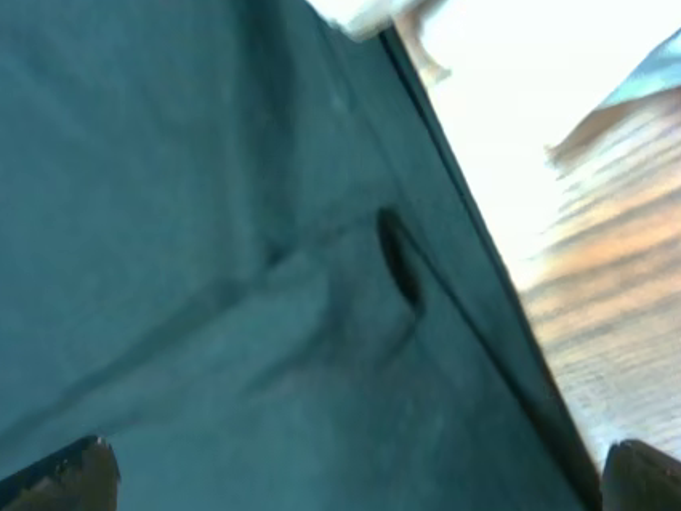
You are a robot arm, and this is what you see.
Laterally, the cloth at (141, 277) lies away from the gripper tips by 90 mm left.
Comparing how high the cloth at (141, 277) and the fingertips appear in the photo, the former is higher.
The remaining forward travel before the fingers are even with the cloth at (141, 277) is 121 mm.
